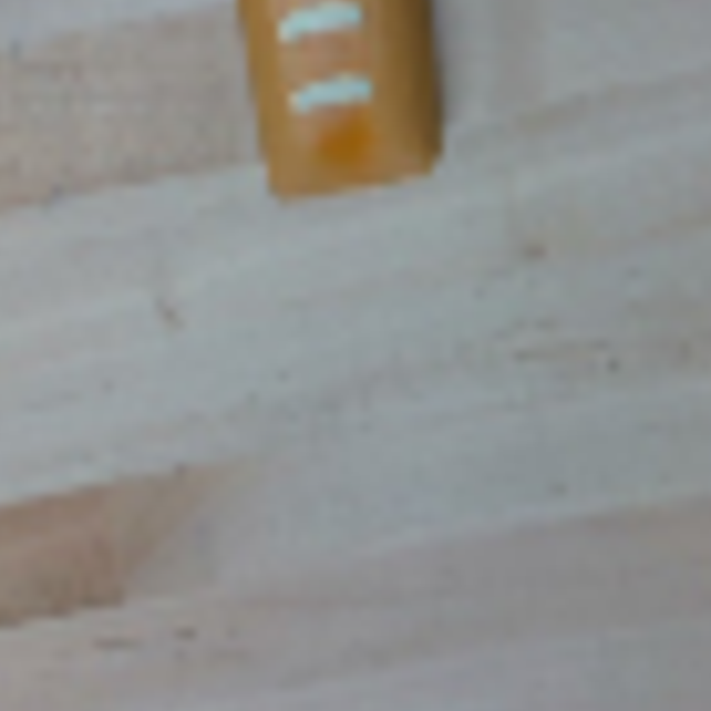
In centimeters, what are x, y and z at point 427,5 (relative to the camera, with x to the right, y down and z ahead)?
(1.9, -7.0, 33.3)

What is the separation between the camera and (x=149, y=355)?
39.4 cm

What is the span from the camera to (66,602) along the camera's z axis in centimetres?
43.6

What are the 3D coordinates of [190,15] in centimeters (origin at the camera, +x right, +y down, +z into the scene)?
(-4.5, -7.0, 34.8)

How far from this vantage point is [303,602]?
430 mm

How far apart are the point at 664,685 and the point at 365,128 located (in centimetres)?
19.3

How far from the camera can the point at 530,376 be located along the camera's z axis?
388 millimetres

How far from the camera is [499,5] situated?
340 millimetres

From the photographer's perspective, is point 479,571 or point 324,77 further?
point 479,571

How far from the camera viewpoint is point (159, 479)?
16.25 inches

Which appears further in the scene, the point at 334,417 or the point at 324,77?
the point at 334,417

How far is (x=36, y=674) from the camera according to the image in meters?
0.45

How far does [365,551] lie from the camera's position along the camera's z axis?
420 mm

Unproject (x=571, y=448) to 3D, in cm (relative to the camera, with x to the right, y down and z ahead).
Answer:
(6.8, 2.2, 39.8)

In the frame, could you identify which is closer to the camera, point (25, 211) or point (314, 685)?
point (25, 211)

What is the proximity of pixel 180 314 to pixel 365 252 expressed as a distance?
0.192 feet

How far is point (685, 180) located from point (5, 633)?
250mm

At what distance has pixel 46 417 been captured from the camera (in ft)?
1.33

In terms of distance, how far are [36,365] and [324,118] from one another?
12.0cm

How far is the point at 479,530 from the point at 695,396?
77mm

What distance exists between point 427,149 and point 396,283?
0.152ft
